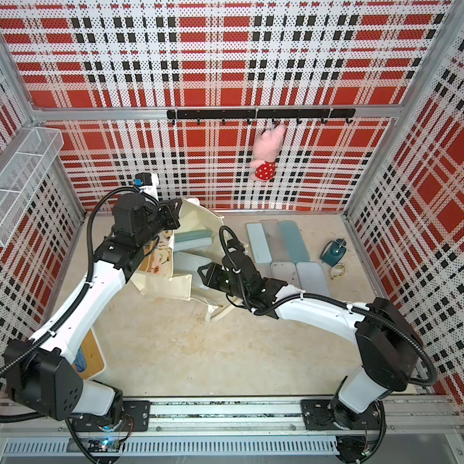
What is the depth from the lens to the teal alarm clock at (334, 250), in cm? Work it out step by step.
Edge pixels: (324, 261), (345, 240)
True size ≈ 10.5 cm
Size in the image = √((345 − 324)² + (261 − 240)²) = 30 px
Focal length ≈ 280 px
Distance from the camera = focal length × true size / size in the image = 280 × 10.5 / 30 = 98.0 cm
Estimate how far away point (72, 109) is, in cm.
91.2
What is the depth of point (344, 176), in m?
1.147
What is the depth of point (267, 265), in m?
1.042
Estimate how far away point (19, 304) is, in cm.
87.0
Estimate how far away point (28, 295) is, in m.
0.908
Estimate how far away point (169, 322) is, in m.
0.921
